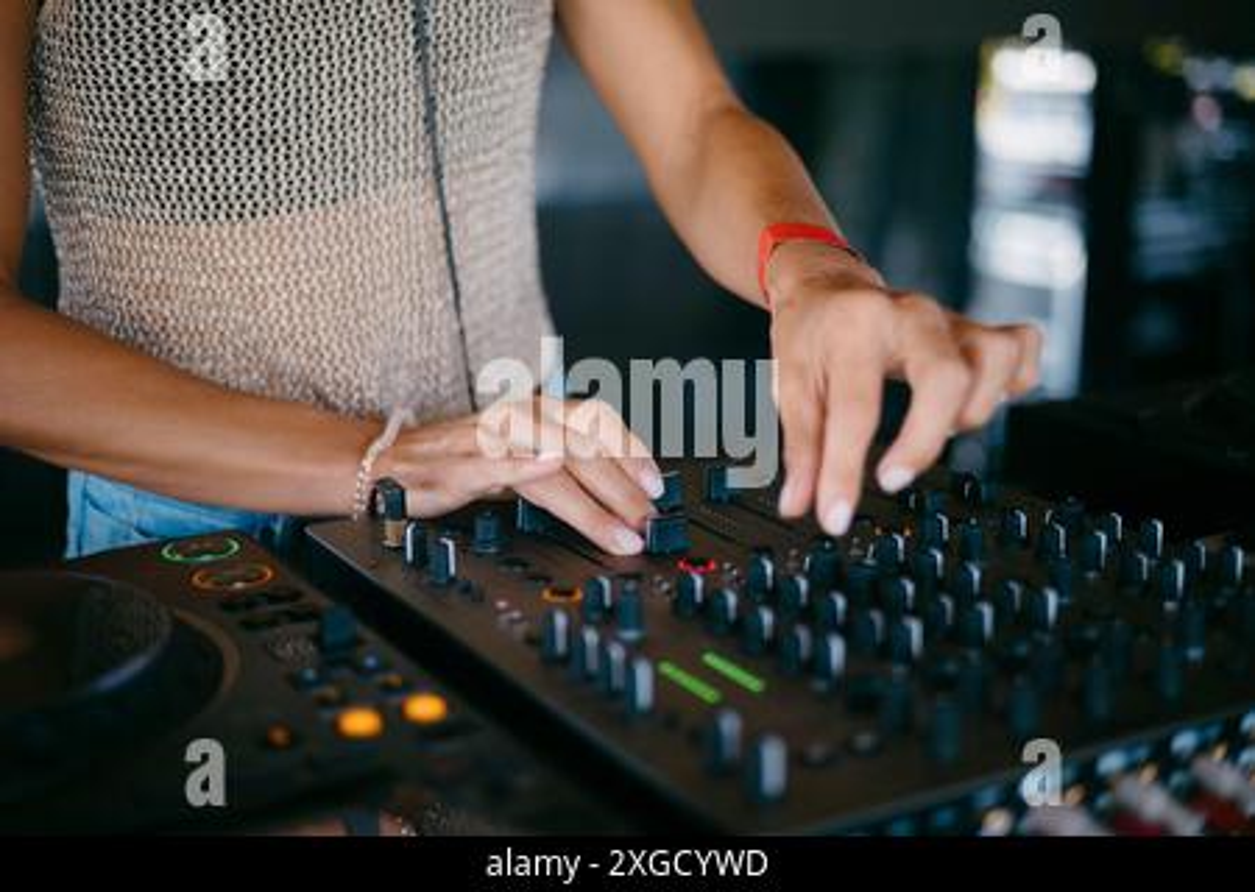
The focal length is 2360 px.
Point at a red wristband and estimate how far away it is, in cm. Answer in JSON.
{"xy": [793, 235], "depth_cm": 149.8}
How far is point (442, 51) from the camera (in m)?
1.615
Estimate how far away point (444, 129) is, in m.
1.639
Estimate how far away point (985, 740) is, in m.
1.046
